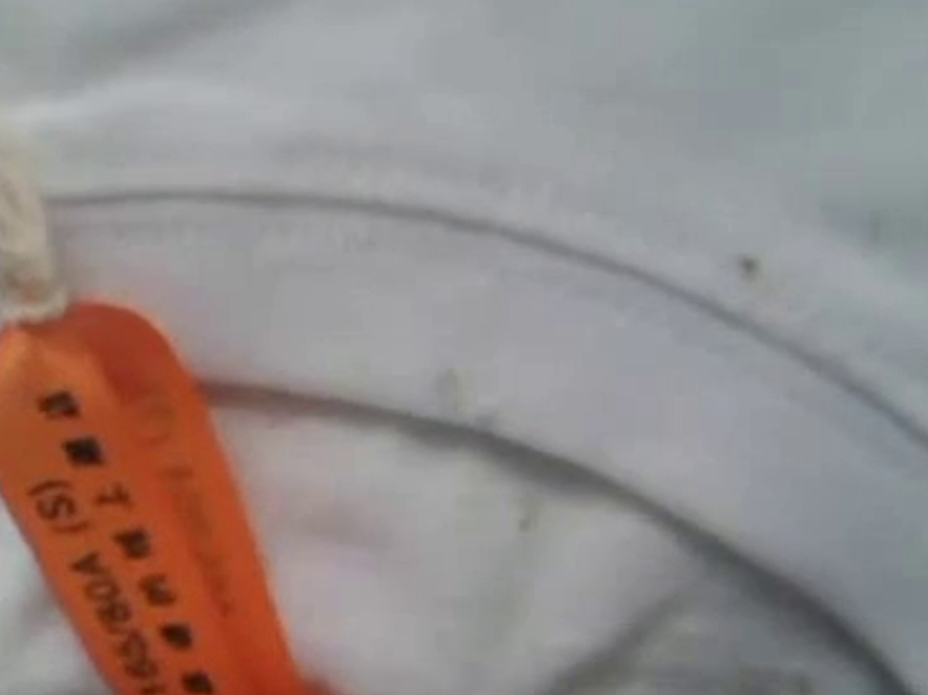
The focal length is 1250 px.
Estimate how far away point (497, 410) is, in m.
0.115
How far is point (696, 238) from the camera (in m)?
0.107
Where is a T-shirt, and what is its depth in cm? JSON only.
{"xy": [673, 307], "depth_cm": 10.9}
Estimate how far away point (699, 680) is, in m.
0.120
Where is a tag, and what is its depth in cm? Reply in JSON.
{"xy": [90, 422], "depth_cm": 11.1}
